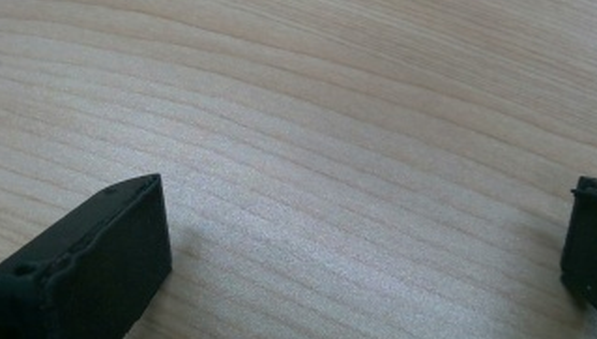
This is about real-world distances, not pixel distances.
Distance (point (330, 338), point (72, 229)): 5.8 cm
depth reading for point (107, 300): 6.9 cm
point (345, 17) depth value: 13.0 cm
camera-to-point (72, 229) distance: 6.7 cm
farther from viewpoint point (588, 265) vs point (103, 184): Point (103, 184)
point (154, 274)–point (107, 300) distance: 1.5 cm
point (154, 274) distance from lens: 8.4 cm
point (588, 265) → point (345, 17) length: 9.7 cm
